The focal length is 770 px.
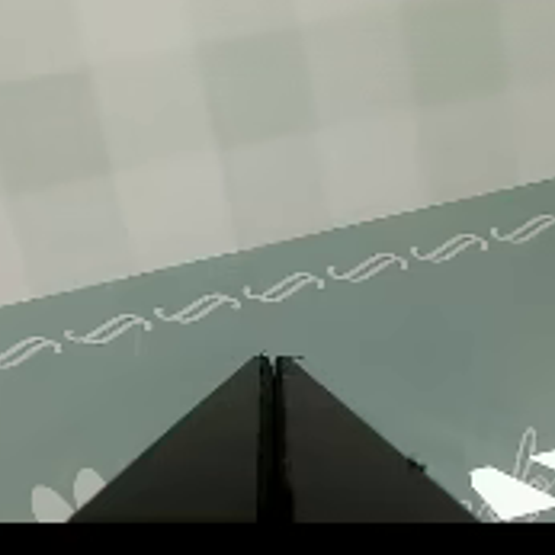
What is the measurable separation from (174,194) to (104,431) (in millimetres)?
98

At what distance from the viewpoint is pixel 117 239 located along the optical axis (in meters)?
0.291

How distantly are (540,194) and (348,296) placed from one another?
9.1 cm

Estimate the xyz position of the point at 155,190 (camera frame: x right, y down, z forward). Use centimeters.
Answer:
(-4.6, -3.3, 29.0)

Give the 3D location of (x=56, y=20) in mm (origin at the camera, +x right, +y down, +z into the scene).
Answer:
(-78, -90, 269)

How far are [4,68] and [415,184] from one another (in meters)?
0.160

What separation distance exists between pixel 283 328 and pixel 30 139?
120 millimetres

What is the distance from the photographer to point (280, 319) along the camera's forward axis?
1.017 feet

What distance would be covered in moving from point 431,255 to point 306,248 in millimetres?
53

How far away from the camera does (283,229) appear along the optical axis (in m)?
0.302

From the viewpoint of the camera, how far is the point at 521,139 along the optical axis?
312 mm

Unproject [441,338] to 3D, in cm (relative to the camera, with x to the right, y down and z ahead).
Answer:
(6.9, 2.6, 32.4)

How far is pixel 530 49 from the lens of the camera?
0.997 ft

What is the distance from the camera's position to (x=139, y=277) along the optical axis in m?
0.296

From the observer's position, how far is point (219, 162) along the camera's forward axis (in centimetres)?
29.2

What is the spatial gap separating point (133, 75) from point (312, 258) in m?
0.098

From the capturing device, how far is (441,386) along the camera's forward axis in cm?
32.9

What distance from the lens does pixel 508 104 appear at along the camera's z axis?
0.307m
